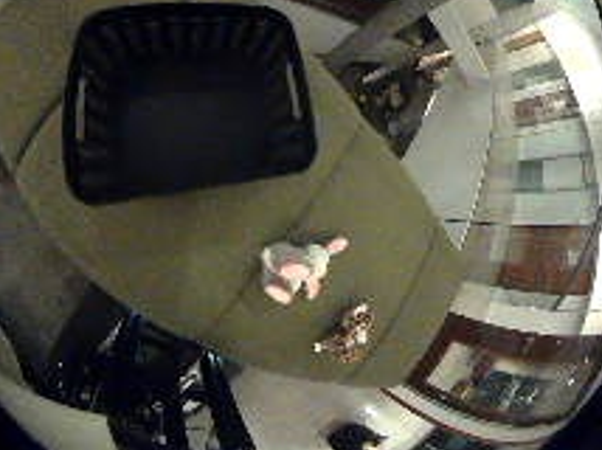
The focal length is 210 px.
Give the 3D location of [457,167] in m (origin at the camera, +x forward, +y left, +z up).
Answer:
(2.684, -2.367, 0.695)

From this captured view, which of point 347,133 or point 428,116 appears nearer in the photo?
point 347,133

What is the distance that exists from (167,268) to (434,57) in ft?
22.826

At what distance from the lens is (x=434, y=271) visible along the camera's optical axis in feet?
2.846

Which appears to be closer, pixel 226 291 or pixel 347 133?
pixel 226 291

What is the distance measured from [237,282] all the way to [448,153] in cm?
378.2

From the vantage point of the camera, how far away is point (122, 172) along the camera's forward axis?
0.303 metres

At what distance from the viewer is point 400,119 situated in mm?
4735

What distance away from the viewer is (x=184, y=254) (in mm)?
398

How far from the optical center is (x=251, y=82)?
0.374 m

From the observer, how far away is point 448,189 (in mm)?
2631

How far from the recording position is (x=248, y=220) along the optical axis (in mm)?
445

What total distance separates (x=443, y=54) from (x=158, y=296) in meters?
7.026

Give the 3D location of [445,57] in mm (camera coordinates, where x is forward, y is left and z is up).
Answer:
(3811, -4145, 4149)

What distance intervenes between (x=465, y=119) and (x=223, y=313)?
14.807ft

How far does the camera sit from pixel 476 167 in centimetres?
239.4
